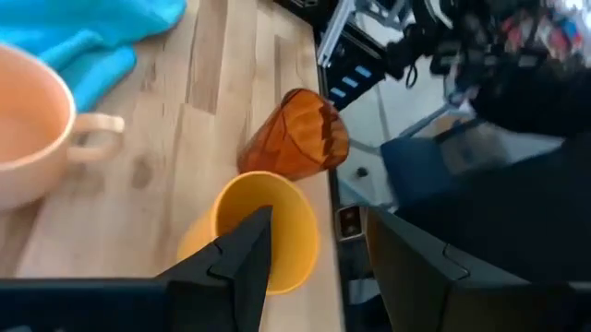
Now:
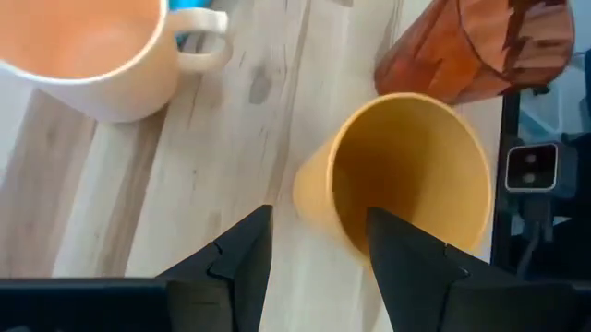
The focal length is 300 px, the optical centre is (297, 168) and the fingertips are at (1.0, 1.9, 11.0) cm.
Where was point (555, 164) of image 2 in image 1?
[360, 217]
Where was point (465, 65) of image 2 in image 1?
[293, 155]
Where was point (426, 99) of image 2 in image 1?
[274, 175]
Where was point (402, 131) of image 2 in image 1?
[260, 198]
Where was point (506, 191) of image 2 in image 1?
[340, 240]
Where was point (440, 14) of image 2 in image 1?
[275, 123]
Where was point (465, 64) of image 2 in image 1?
[292, 153]
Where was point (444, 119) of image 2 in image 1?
[286, 189]
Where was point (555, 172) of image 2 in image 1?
[361, 223]
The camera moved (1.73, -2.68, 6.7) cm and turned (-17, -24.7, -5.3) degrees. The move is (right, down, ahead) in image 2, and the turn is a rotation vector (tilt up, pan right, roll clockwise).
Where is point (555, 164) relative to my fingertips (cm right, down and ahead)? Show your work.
Match in image 1: (360, 217)
Lens distortion: small
With the camera's turn undone = (360, 217) rotated by (17, 24.7, 5.3) degrees = (517, 141)
Disparity in x = 517 - 555 = -38 px
Pixels from centre = 517 - 297 = 220 px
Depth = (focal length × move right - pixels from centre × move ahead) / disparity = (300 × 1.73 - 220 × 6.7) / (-38) = (519 - 1474) / (-38) = -955 / (-38) = 25.1 cm
Right of the camera ≈ 21.9 cm
Down from the camera ≈ -0.4 cm
From the fingertips = (right, down, depth) - fingertips = (21.9, -0.4, 25.1) - (1.0, 1.9, 11.0) = (20.9, -2.3, 14.1) cm
Would the fingertips close on that exact spot? no
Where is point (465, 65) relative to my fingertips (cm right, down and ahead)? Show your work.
Match in image 1: (293, 155)
Lens distortion: small, but the shift is too small to rely on once the turn is undone
Depth ≈ 18.0 cm
Right of the camera ≈ 10.2 cm
Down from the camera ≈ -6.3 cm
From the fingertips = (right, down, depth) - fingertips = (10.2, -6.3, 18.0) - (1.0, 1.9, 11.0) = (9.2, -8.2, 7.0) cm
Would the fingertips close on that exact spot? no
